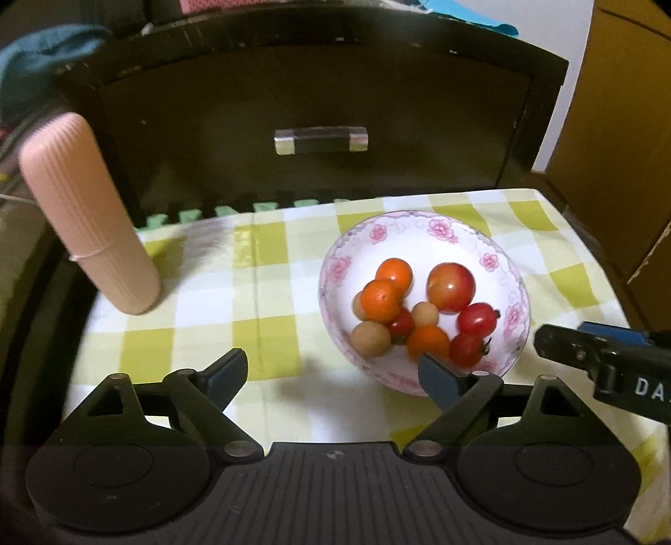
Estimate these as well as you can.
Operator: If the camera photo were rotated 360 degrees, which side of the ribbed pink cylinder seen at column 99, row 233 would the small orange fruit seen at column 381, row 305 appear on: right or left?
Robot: right
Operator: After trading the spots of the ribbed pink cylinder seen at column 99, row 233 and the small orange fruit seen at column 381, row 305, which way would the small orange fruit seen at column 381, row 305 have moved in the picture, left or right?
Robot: left
